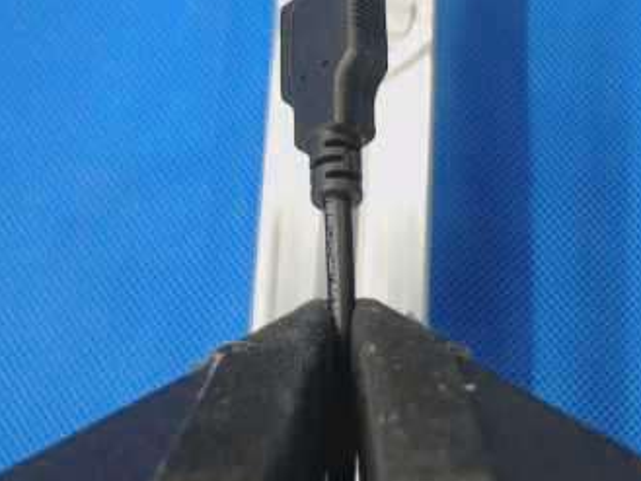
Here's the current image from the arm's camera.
Prompt: Compute the norm of the vector from the point at 184,347 to the point at 484,61. Report lengths in centimeters. Leave out the unit.
Response: 8.6

Prompt: Looking at this photo, what's the depth of the point at 145,415? Report lengths in centimeters. Leave out the unit.
Response: 10.2

Prompt: The point at 240,34 — depth? Report lengths in centimeters. Leave out the unit.
Response: 25.9

Prompt: Does the point at 454,240 appear closer to the camera than the point at 336,117 in this picture?
Response: no

Prompt: In the actual world, the point at 339,30 is how far from the point at 454,240? Report lengths in centimeters. Leave out the unit.
Response: 8.3

